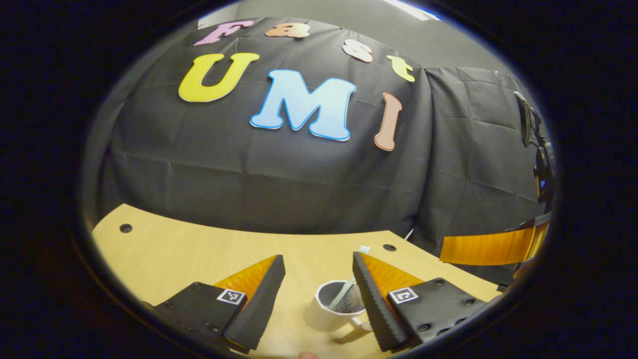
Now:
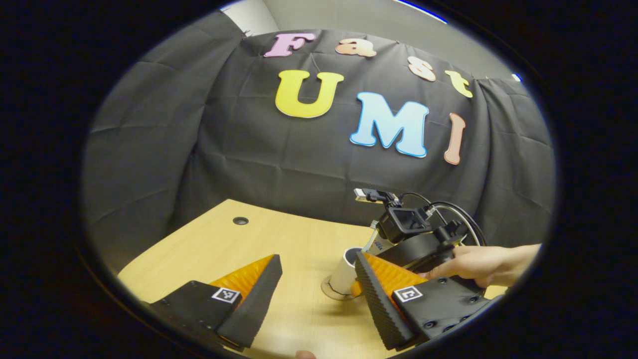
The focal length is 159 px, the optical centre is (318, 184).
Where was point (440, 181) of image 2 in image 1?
[370, 170]
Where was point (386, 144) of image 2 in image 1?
[295, 126]
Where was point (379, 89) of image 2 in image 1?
[298, 67]
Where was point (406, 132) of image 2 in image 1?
[324, 111]
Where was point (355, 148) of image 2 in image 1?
[256, 133]
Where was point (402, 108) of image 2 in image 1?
[322, 85]
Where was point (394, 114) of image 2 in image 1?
[309, 91]
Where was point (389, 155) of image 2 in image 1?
[300, 139]
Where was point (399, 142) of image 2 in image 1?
[314, 122]
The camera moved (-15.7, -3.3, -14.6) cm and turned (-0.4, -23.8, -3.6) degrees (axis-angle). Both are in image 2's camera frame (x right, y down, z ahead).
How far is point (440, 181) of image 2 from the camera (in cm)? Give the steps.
In image 1: (370, 170)
Lens distortion: too large to triangulate
Estimated depth: about 69.9 cm
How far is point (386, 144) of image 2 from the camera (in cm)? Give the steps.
In image 1: (295, 126)
Lens distortion: too large to triangulate
Estimated depth: about 68.7 cm
